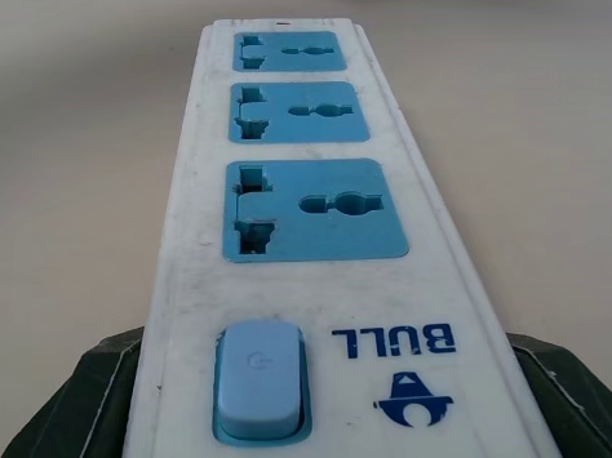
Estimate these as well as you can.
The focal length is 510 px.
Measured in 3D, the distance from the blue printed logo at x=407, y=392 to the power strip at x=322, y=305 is 2 cm.
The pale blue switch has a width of 1 cm.
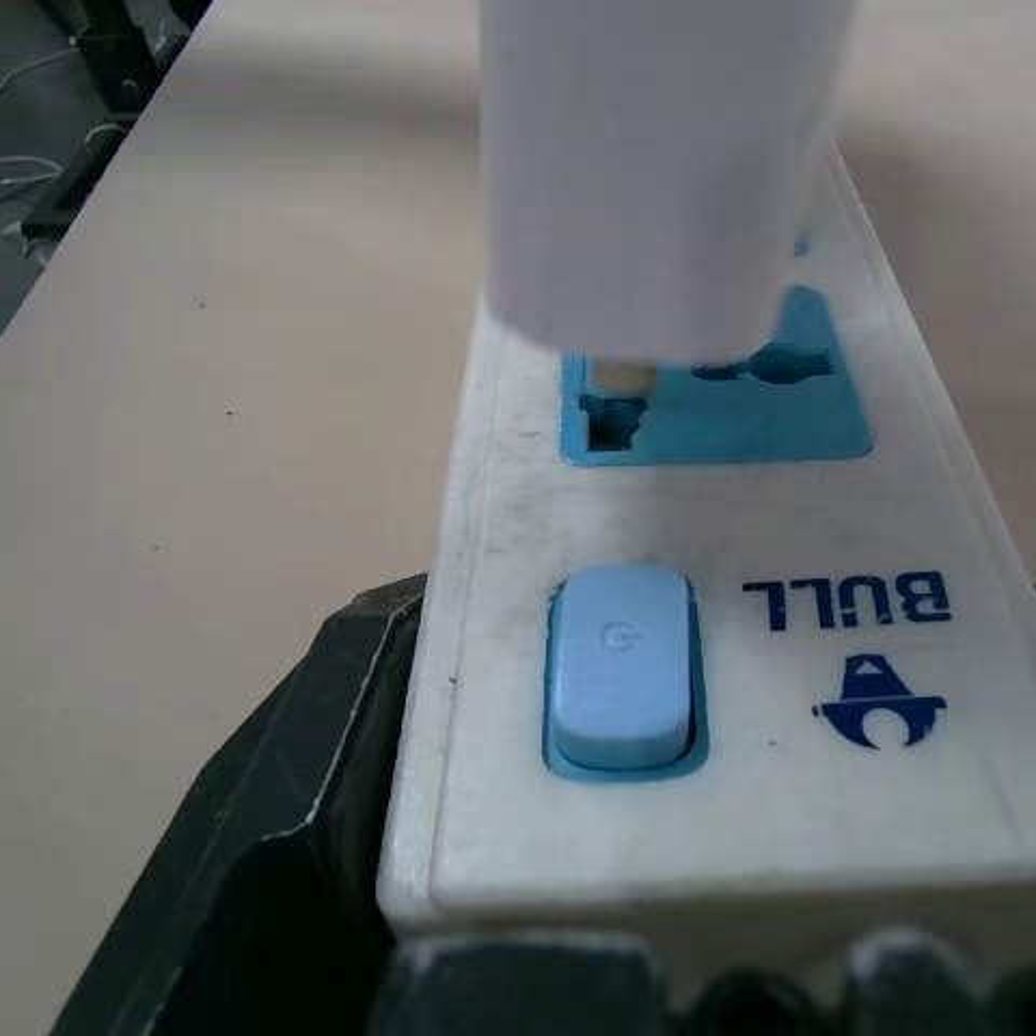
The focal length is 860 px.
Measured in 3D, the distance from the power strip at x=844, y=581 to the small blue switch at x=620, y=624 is 2 cm.
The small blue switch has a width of 1 cm.
